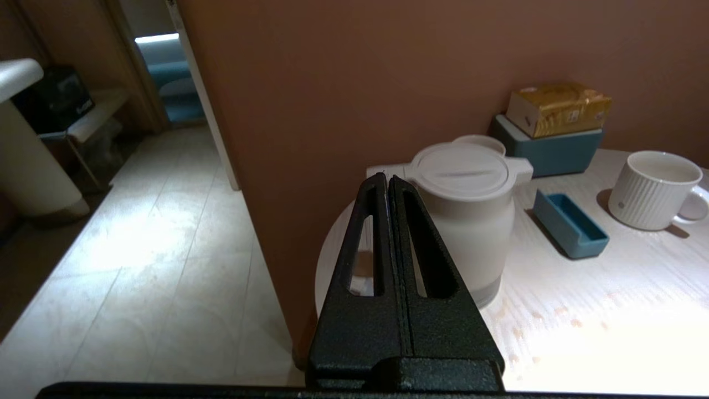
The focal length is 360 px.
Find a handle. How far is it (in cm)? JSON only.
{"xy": [683, 219], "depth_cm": 56.4}
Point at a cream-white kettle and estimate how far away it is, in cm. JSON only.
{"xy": [463, 176], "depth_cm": 42.1}
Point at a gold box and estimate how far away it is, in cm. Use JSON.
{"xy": [560, 108], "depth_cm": 63.3}
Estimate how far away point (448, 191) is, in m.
0.406
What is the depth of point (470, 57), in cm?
67.5
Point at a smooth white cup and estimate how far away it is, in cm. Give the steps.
Pixel: (661, 176)
Edges: (658, 151), (658, 229)
Size in the image = 229 - 151 = 78 px
Real size ≈ 12.9 cm
Distance from the camera = focal length · real size / size in the image = 360 · 12.9 / 78 = 59.5 cm
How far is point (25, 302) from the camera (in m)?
1.611
